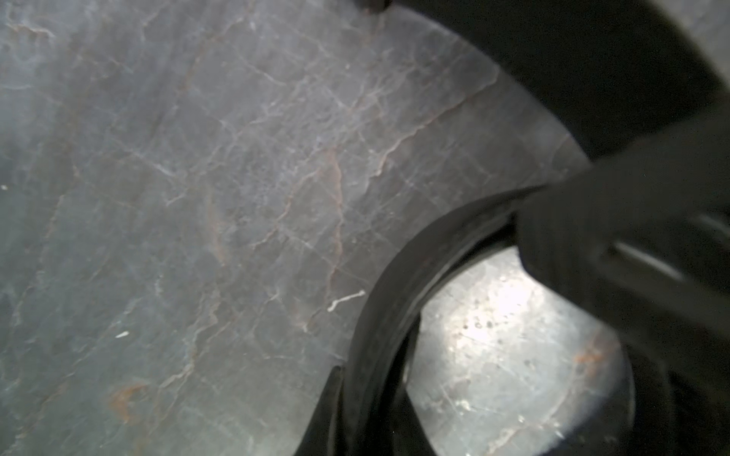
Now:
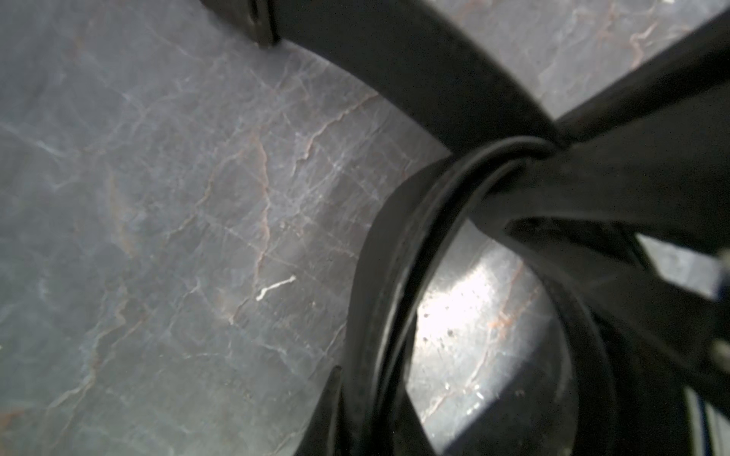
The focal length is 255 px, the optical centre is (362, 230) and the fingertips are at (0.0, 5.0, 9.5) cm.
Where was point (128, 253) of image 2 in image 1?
[221, 261]
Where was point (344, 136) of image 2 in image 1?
[418, 151]
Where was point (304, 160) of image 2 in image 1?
[377, 177]
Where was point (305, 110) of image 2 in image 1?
[380, 127]
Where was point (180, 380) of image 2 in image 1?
[259, 378]
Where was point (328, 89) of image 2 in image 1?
[403, 105]
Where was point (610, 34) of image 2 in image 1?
out of view
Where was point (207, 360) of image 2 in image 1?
[282, 362]
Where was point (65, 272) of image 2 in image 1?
[174, 275]
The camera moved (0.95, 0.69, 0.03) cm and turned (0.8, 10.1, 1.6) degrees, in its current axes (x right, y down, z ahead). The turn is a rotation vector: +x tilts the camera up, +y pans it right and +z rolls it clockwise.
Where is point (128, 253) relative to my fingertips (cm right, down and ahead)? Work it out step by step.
Same point in image 1: (221, 261)
Lens distortion: small
With the camera's turn undone = (221, 261) rotated by (-0.8, -10.1, -1.6) degrees = (156, 274)
Parallax in x = 156 - 128 = 28 px
Pixels from centre = 156 - 362 = -206 px
Depth = (focal length × move right - pixels from centre × move ahead) / parallax = (255 × 0.95 - (-206) × 0.03) / 28 = (242.25 - (-6.18)) / 28 = 248.43 / 28 = 8.9 cm
Right of the camera = (x - centre x) × depth / focal length = (128 - 362) × 8.9 / 255 = -8.2 cm
Down from the camera = (y - centre y) × depth / focal length = (253 - 230) × 8.9 / 255 = 0.8 cm
Offset = (right, down, depth) - fingertips = (-8.2, 0.8, 8.9) - (0.0, 5.0, 9.5) = (-8.2, -4.2, -0.6) cm
If I closed now, would that point be between the fingertips? no
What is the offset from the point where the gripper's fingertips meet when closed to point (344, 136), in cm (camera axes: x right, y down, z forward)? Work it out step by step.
Same point in image 1: (418, 151)
Lens distortion: small
With the camera's turn undone = (418, 151) rotated by (-0.8, -10.1, -1.6) degrees = (370, 156)
Parallax in x = 370 - 344 = 26 px
Pixels from centre = 370 - 362 = 8 px
Depth = (focal length × move right - pixels from centre × move ahead) / parallax = (255 × 0.95 - 8 × 0.03) / 26 = (242.25 - 0.24) / 26 = 242.01 / 26 = 9.3 cm
Right of the camera ≈ -0.7 cm
Down from the camera ≈ -3.2 cm
Offset = (right, down, depth) - fingertips = (-0.7, -3.2, 9.3) - (0.0, 5.0, 9.5) = (-0.7, -8.2, -0.2) cm
If I closed now, would that point be between the fingertips? no
